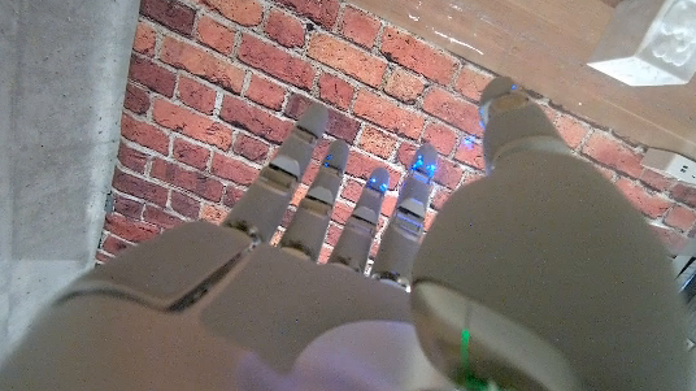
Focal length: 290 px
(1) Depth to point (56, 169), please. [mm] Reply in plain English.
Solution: Along the camera's viewing axis, point (56, 169) is 687 millimetres out.
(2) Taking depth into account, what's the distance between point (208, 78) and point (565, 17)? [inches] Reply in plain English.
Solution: From point (208, 78) to point (565, 17) it is 27 inches.
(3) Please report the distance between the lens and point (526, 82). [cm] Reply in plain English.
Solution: Looking through the camera, point (526, 82) is about 63 centimetres away.
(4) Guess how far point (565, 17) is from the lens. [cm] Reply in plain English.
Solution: In this image, the depth of point (565, 17) is roughly 31 centimetres.
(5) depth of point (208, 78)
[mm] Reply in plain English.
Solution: Point (208, 78) has a depth from the camera of 698 millimetres.
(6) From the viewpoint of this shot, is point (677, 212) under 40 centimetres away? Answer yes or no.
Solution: No
